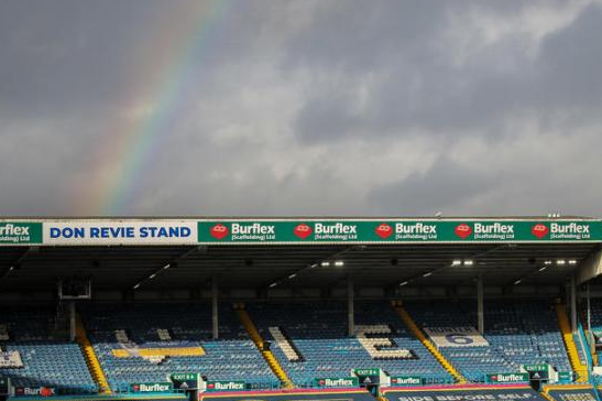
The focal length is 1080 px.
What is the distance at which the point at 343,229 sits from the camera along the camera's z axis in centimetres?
7792

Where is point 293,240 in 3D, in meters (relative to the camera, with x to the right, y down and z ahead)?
(-0.54, 2.87, 77.17)

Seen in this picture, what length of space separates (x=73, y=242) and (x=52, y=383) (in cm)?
1193

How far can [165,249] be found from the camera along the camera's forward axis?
253ft

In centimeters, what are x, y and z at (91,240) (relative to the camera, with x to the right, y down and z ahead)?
(-1401, 271, 7343)

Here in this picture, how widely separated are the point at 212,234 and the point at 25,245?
490 inches

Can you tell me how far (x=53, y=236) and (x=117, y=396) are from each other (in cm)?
1279

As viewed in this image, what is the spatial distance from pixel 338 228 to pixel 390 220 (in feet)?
12.6

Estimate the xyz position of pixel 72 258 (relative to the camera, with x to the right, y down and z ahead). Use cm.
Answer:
(-1637, 415, 7841)

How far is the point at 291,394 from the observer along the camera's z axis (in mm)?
79698

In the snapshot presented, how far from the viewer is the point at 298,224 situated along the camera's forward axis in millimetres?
77051

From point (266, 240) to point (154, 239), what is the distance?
7.86 metres

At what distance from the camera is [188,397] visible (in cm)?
7937

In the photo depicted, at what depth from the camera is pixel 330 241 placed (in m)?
77.7

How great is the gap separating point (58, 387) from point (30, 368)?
359 cm

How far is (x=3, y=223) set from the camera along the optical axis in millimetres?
71757

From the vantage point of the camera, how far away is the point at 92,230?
73.2m

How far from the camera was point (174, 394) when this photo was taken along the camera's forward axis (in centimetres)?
7843
